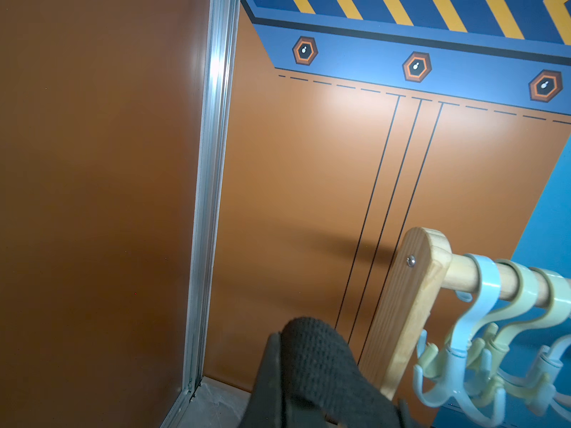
How much more remote from the camera is the spot at pixel (256, 275) than the spot at pixel (121, 88)? Report lengths in centimetres.
Answer: 29.6 centimetres
camera to the spot at pixel (485, 299) distance pls
Report lengths in centimetres.
Answer: 19.4 centimetres
I'd like the distance from the camera to the spot at pixel (292, 290). Report lengths in centimetres.
Answer: 56.9 centimetres
What distance separates the spot at pixel (355, 23) from the camera? Report lengths in centimetres.
Answer: 41.2 centimetres
Quick sanity check: the spot at pixel (559, 119) more than 29 centimetres out from the camera? Reply YES or NO.
Answer: YES
how far is the spot at pixel (256, 275) from the spot at pixel (471, 399) in real life
Report lengths in centimetres.
Answer: 42.9 centimetres
If I'm looking through this camera, how far away is the spot at pixel (471, 399)? Report lengths in centimetres.
Answer: 22.6 centimetres
